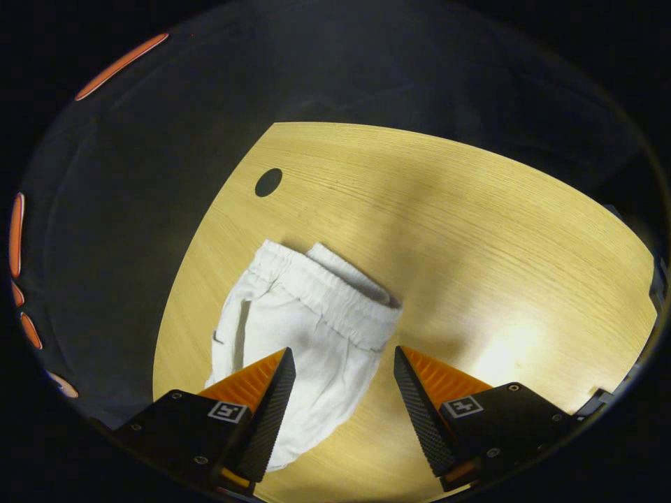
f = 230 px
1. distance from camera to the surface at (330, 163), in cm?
26.0 cm from the camera.
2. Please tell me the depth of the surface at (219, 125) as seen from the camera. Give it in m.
I'd say 0.328 m.
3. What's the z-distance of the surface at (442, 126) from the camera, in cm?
52.7 cm, roughly.
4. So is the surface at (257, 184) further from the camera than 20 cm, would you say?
yes
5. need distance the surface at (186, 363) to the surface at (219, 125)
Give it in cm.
I get 53.1 cm.
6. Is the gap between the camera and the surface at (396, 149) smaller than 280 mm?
yes
